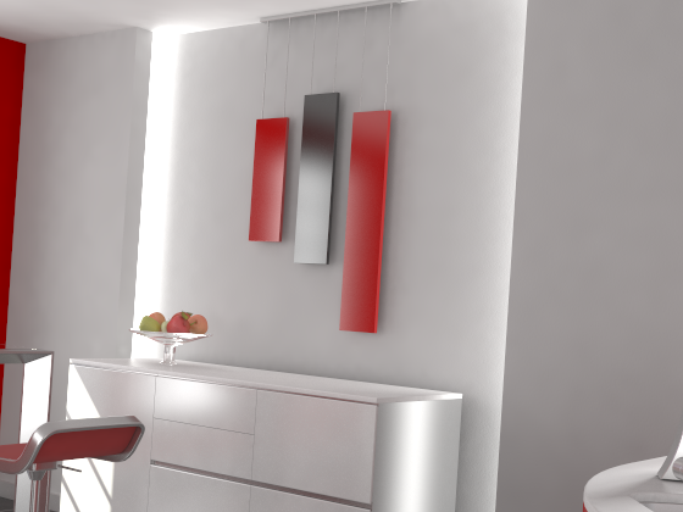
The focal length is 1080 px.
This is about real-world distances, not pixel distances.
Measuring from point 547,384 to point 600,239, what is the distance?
588 mm

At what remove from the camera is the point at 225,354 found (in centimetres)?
545

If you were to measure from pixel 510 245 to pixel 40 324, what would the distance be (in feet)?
9.42

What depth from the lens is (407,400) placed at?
4182 millimetres

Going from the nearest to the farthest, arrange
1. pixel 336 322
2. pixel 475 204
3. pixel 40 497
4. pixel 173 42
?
pixel 40 497 → pixel 475 204 → pixel 336 322 → pixel 173 42

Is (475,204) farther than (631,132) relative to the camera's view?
Yes

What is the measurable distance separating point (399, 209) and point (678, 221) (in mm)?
1383

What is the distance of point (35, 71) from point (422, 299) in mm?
2855

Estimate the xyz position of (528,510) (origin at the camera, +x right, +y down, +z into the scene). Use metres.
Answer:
(0.72, 0.98, 4.12)

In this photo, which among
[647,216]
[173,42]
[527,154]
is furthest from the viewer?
[173,42]

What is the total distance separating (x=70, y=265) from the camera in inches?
233

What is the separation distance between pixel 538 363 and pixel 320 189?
146cm

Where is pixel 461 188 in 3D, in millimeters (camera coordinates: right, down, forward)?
(517, -291, 4661)

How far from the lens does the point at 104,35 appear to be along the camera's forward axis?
19.3ft

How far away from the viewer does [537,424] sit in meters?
4.12

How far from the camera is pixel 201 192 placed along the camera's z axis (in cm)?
563

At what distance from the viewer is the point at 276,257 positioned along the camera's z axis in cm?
528

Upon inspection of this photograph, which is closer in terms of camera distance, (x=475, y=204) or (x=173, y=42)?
(x=475, y=204)

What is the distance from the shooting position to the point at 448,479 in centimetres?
443

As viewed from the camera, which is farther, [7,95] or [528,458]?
[7,95]

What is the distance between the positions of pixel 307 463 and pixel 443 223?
1222 mm

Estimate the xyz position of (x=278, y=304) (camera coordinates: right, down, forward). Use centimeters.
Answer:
(-30, 23, 525)

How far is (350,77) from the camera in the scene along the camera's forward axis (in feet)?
16.7
